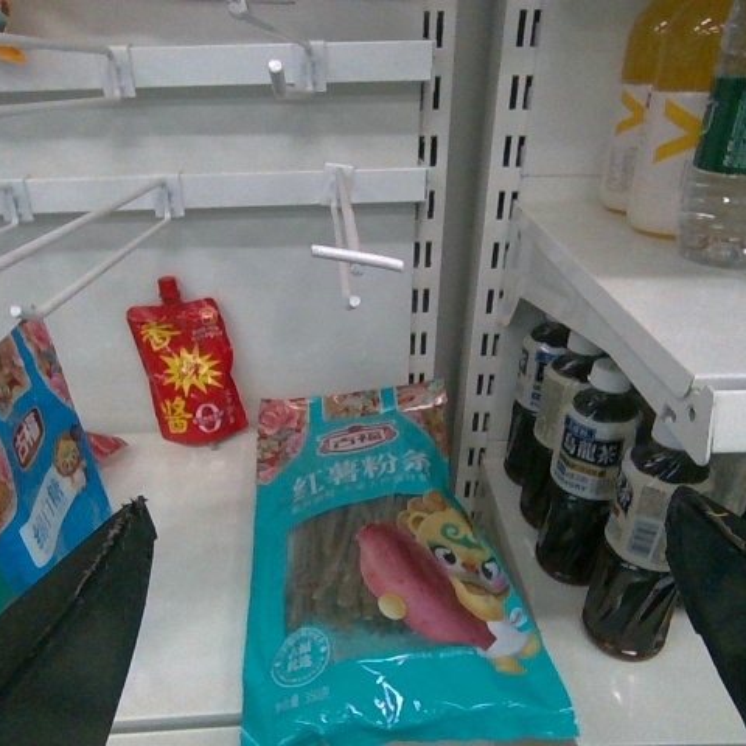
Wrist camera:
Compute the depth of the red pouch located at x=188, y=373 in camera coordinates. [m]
0.638 meters.
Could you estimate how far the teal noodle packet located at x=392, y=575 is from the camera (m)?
0.441 meters.
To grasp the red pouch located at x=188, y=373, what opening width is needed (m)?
0.091 meters.
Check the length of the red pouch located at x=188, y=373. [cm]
18.0 centimeters.
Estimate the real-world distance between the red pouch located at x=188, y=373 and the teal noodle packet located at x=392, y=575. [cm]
31.3 centimeters.
